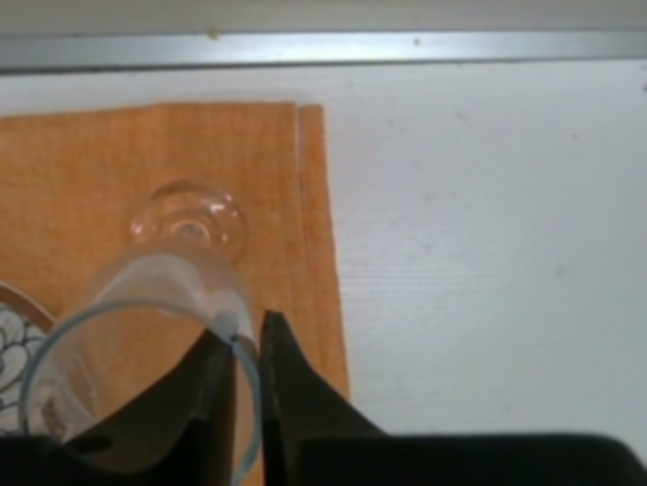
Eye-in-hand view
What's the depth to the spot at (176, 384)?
0.09 metres.

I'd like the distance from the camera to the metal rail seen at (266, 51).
0.38 metres.

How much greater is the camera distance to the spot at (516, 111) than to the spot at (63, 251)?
0.07 metres.

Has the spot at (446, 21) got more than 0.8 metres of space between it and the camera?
No.

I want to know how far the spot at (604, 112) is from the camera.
0.42 metres.

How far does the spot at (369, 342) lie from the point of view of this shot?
0.37 metres.

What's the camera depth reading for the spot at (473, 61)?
0.40 metres.

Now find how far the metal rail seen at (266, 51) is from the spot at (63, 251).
0.17 metres.

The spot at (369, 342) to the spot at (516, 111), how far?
0.18 metres.

